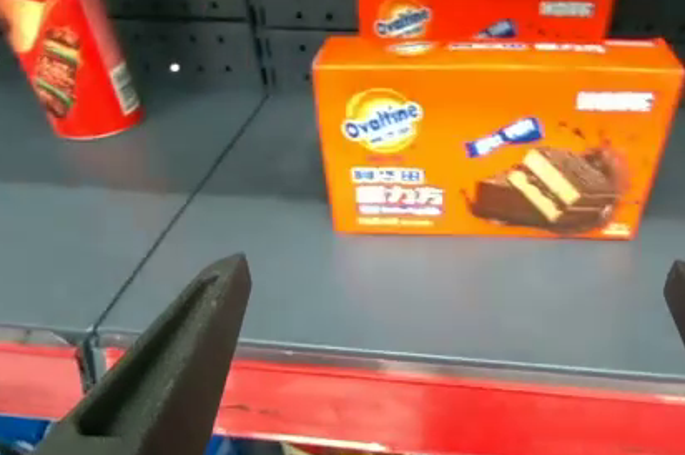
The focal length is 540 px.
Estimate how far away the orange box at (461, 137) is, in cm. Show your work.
Real span ≈ 18.7 cm
Endpoints: (320, 136), (663, 139)
Span in the image = √((663 − 320)² + (139 − 136)²) = 343 px
Distance = focal length × real span ÷ span in the image = 540 × 18.7 ÷ 343 = 29.4 cm
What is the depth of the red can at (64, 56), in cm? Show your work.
Real span ≈ 6.5 cm
Endpoints: (25, 72), (115, 38)
Span in the image = √((115 − 25)² + (72 − 38)²) = 96 px
Distance = focal length × real span ÷ span in the image = 540 × 6.5 ÷ 96 = 36.6 cm
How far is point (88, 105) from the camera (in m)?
0.401
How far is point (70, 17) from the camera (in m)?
0.361
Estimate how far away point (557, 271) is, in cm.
31.2
